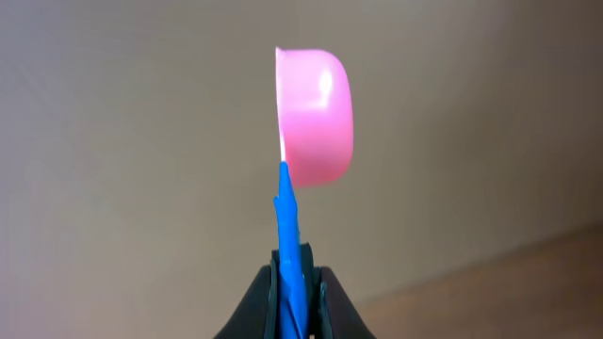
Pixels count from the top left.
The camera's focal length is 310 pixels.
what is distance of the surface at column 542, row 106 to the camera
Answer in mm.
That's 413mm.
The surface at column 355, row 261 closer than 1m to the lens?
yep
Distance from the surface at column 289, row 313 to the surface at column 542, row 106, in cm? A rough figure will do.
Around 49cm.
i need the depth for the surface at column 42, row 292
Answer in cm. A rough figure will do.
It's 50cm away.
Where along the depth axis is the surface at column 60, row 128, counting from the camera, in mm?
Maybe 359mm.
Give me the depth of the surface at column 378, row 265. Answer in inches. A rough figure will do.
The depth is 22in.
